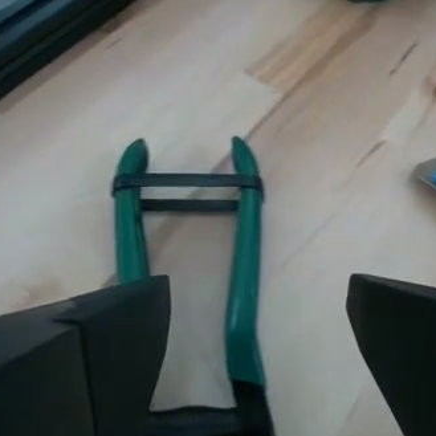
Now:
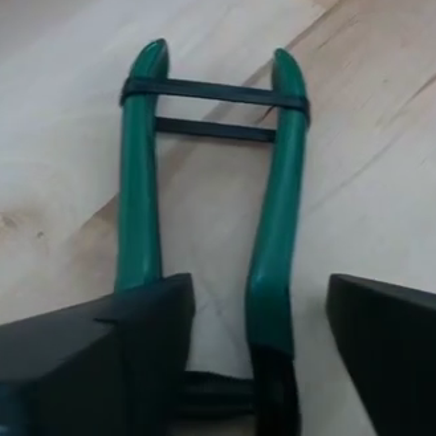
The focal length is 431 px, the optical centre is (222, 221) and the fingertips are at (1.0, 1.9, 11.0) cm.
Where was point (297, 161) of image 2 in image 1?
[255, 229]
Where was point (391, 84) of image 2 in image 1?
[340, 155]
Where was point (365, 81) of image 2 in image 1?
[318, 154]
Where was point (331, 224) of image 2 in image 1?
[293, 282]
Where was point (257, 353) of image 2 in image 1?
[237, 385]
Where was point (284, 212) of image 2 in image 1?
[248, 271]
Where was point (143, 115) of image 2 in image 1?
[131, 204]
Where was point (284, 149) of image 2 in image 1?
[245, 220]
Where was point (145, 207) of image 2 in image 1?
[137, 276]
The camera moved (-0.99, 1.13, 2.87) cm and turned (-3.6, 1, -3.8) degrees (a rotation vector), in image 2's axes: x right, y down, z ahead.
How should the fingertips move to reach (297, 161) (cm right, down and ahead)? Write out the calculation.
Same point in image 1: (255, 229)
Lens distortion: small
Without the rotation = (255, 229) rotated by (3.6, -1, 3.8) degrees = (248, 204)
Disparity in x = 248 - 297 = -49 px
Pixels from centre = 248 - 222 = 26 px
Depth = (focal length × move right - pixels from centre × move ahead) / disparity = (431 × (-0.99) - 26 × 2.87) / (-49) = (-426.69 - 74.62) / (-49) = -501.31 / (-49) = 10.2 cm
Right of the camera = (x - centre x) × depth / focal length = (297 - 222) × 10.2 / 431 = 1.8 cm
Down from the camera = (y - centre y) × depth / focal length = (161 - 221) × 10.2 / 431 = -1.4 cm
Offset = (right, down, depth) - fingertips = (1.8, -1.4, 10.2) - (1.0, 1.9, 11.0) = (0.8, -3.3, -0.8) cm
Between the fingers? no
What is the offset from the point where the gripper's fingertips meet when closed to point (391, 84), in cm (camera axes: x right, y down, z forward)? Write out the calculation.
Same point in image 1: (340, 155)
Lens distortion: small
Without the rotation = (340, 155) rotated by (3.6, -1, 3.8) degrees = (338, 135)
Disparity in x = 338 - 391 = -53 px
Pixels from centre = 338 - 222 = 116 px
Depth = (focal length × move right - pixels from centre × move ahead) / disparity = (431 × (-0.99) - 116 × 2.87) / (-53) = (-426.69 - 332.92) / (-53) = -759.61 / (-53) = 14.3 cm
Right of the camera = (x - centre x) × depth / focal length = (391 - 222) × 14.3 / 431 = 5.6 cm
Down from the camera = (y - centre y) × depth / focal length = (84 - 221) × 14.3 / 431 = -4.5 cm
Offset = (right, down, depth) - fingertips = (5.6, -4.5, 14.3) - (1.0, 1.9, 11.0) = (4.6, -6.4, 3.3) cm
Between the fingers? no
